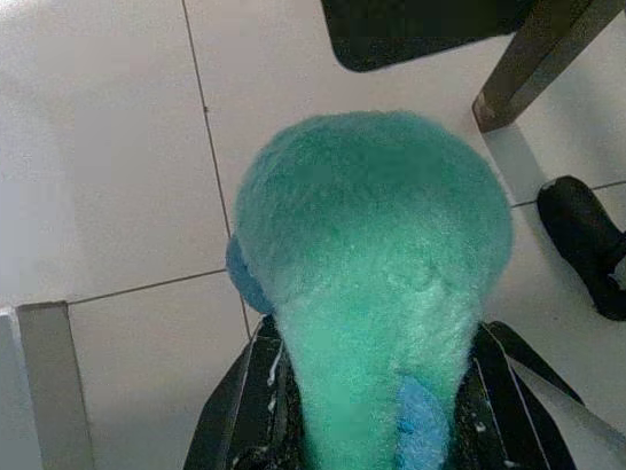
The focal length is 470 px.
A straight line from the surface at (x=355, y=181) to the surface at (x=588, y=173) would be 25 inches long.
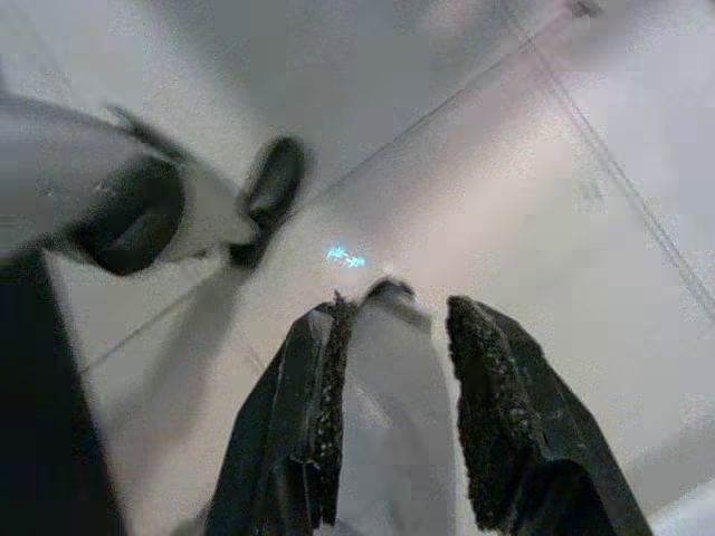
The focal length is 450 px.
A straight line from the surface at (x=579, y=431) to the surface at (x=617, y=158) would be 26 inches long.
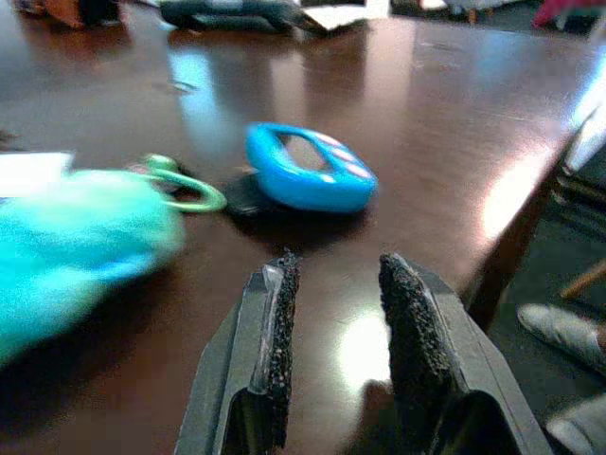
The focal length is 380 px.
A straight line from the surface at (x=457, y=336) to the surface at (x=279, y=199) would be 5 inches long.
